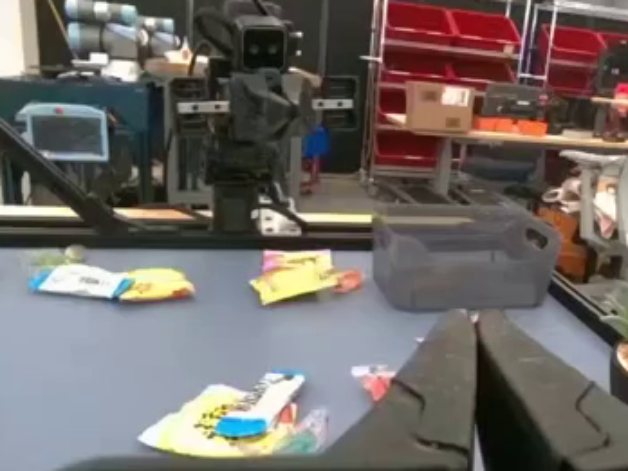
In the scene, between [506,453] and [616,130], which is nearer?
[506,453]

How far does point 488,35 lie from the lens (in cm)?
383.0

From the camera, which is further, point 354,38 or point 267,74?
point 354,38

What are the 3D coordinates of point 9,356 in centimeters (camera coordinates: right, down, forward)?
(-22.7, 9.2, 49.1)

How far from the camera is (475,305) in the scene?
59.9cm

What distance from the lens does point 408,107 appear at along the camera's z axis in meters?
2.921

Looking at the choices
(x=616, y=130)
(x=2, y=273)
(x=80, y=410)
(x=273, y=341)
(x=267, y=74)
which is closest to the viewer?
(x=80, y=410)

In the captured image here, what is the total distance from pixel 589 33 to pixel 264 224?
156.69 inches

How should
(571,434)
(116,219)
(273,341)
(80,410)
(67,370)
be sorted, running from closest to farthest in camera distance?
1. (571,434)
2. (80,410)
3. (67,370)
4. (273,341)
5. (116,219)

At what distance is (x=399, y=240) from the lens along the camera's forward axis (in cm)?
59.4

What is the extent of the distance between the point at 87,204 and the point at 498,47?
364.2cm

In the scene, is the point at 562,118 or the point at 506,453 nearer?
the point at 506,453

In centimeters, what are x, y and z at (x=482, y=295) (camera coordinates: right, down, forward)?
(17.8, 6.3, 59.7)

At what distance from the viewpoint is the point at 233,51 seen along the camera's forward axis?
619mm

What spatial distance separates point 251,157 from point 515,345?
65.4cm

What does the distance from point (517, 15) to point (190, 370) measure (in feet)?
14.649

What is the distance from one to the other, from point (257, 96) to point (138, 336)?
234mm

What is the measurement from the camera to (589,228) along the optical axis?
227.2 cm

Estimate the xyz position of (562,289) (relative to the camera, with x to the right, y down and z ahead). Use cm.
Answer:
(27.9, 6.1, 62.2)

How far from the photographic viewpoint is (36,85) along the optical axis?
2.440m

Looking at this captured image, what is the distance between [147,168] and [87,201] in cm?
195.1

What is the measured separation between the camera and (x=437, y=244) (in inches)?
29.34

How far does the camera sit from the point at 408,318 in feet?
1.887
